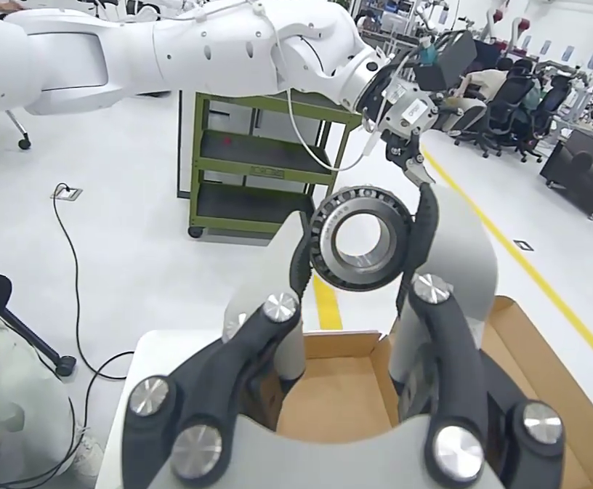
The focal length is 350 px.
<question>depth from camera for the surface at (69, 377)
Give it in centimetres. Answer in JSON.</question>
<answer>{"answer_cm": 119.3}</answer>
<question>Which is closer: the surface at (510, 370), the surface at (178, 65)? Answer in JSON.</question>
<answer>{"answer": "surface at (178, 65)"}</answer>
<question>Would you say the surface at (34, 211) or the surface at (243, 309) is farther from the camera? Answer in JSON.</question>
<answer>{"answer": "surface at (34, 211)"}</answer>
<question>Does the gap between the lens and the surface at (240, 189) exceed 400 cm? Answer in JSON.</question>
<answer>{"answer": false}</answer>
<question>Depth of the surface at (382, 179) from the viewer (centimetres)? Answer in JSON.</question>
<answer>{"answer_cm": 266.7}</answer>
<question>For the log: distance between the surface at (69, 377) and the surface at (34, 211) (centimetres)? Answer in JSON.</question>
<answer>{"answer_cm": 98.7}</answer>
